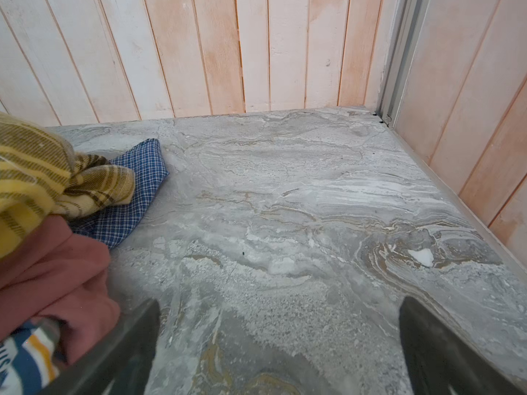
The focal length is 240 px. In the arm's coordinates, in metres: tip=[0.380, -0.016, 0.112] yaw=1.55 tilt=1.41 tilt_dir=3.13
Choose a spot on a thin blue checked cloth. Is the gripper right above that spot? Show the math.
Thin blue checked cloth: pixel (109, 225)
Going straight down, the gripper lands: below the picture
Gap right in the picture: about -0.167 m
Gap up in the picture: about 0.120 m
Picture right, in the arm's axes = (cos(yaw), sin(yaw)) = (cos(1.55), sin(1.55)) = (0.021, 1.000)
Picture up, in the arm's axes = (-sin(yaw), cos(yaw)) = (-1.000, 0.021)
Move = gap right * picture right + gap up * picture up = -0.167 * (0.021, 1.000) + 0.120 * (-1.000, 0.021) = (-0.124, -0.164) m
New position = tip + move = (0.380, -0.016) + (-0.124, -0.164) = (0.256, -0.180) m
Distance to move = sqrt((-0.124)^2 + (-0.164)^2) = 0.206 m
Lined up (within 0.02 m)? 0.206 >= 0.02, so no
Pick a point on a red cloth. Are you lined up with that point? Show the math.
Red cloth: pixel (50, 278)
Going straight down, the gripper lands: below the picture
Gap right in the picture: about -0.144 m
Gap up in the picture: about 0.041 m
Picture right, in the arm's axes = (cos(yaw), sin(yaw)) = (cos(1.55), sin(1.55)) = (0.021, 1.000)
Picture up, in the arm's axes = (-sin(yaw), cos(yaw)) = (-1.000, 0.021)
Move = gap right * picture right + gap up * picture up = -0.144 * (0.021, 1.000) + 0.041 * (-1.000, 0.021) = (-0.044, -0.143) m
New position = tip + move = (0.380, -0.016) + (-0.044, -0.143) = (0.336, -0.159) m
Distance to move = sqrt((-0.044)^2 + (-0.143)^2) = 0.150 m
Lined up (within 0.02 m)? 0.150 >= 0.02, so no
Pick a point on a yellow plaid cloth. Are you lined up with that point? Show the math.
Yellow plaid cloth: pixel (16, 175)
Going straight down, the gripper lands: below the picture
Gap right in the picture: about -0.123 m
Gap up in the picture: about 0.047 m
Picture right, in the arm's axes = (cos(yaw), sin(yaw)) = (cos(1.55), sin(1.55)) = (0.021, 1.000)
Picture up, in the arm's axes = (-sin(yaw), cos(yaw)) = (-1.000, 0.021)
Move = gap right * picture right + gap up * picture up = -0.123 * (0.021, 1.000) + 0.047 * (-1.000, 0.021) = (-0.050, -0.122) m
New position = tip + move = (0.380, -0.016) + (-0.050, -0.122) = (0.330, -0.138) m
Distance to move = sqrt((-0.050)^2 + (-0.122)^2) = 0.132 m
Lined up (within 0.02 m)? 0.132 >= 0.02, so no
